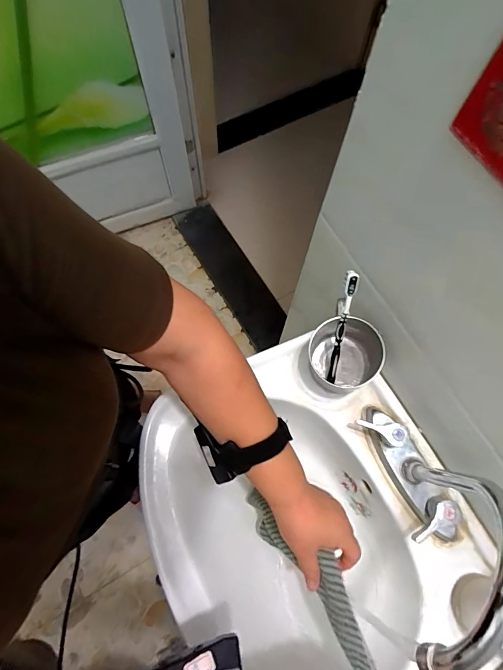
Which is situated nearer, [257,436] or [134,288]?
[134,288]

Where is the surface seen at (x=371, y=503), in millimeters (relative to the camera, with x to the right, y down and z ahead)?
(173, 243, 542)

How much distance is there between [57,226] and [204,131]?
136.8cm

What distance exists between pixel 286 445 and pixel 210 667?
0.190 m

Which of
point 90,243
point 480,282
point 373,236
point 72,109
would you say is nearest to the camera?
point 90,243

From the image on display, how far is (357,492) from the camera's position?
0.560 m

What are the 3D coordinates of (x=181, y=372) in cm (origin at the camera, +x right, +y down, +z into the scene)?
(-6.3, 3.3, 33.6)

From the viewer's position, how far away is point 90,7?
862 millimetres

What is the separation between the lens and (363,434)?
0.518 metres

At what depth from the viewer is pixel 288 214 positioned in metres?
1.733

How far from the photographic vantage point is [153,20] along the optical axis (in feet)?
2.875

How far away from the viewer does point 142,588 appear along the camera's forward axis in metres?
1.108

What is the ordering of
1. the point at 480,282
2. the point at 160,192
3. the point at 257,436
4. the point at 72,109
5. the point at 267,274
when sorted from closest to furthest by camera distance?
the point at 480,282, the point at 257,436, the point at 72,109, the point at 160,192, the point at 267,274

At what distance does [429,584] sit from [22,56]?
1.217 meters

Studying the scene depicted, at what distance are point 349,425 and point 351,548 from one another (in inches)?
6.34

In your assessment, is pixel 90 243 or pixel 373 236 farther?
pixel 373 236

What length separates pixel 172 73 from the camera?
1030mm

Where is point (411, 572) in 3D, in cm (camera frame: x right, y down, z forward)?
(20.9, 30.9, 49.1)

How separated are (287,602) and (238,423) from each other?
34.2 cm

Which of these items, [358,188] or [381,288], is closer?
[358,188]

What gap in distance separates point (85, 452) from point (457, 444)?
1.380ft

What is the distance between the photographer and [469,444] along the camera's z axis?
442 mm

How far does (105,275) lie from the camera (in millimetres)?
288
